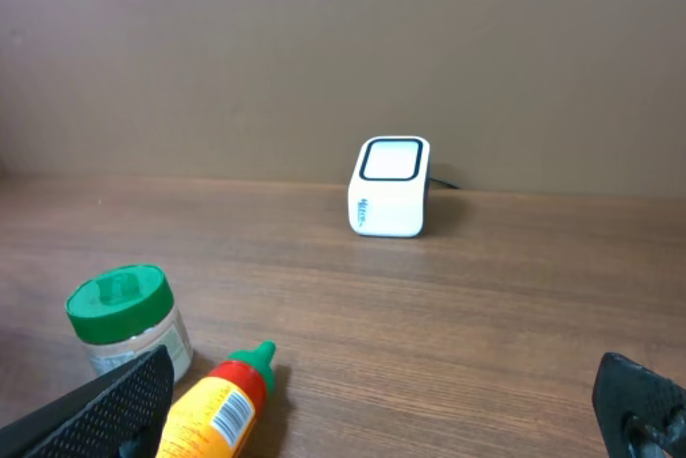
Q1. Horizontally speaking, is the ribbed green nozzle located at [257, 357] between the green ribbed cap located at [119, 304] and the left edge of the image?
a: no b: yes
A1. a

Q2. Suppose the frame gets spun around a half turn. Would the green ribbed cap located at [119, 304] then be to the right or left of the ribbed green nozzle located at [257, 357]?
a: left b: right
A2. b

